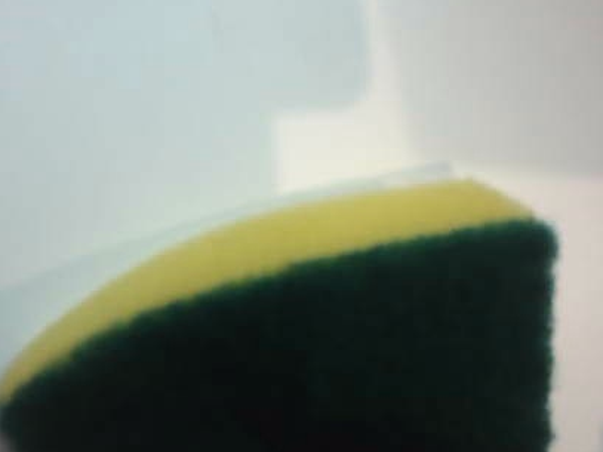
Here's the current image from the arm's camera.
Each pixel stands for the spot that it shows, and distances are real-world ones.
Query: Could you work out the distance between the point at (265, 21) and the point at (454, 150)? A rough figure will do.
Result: 4 centimeters
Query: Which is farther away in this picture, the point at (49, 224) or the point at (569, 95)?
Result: The point at (569, 95)
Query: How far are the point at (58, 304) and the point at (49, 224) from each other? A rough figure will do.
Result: 1 centimeter
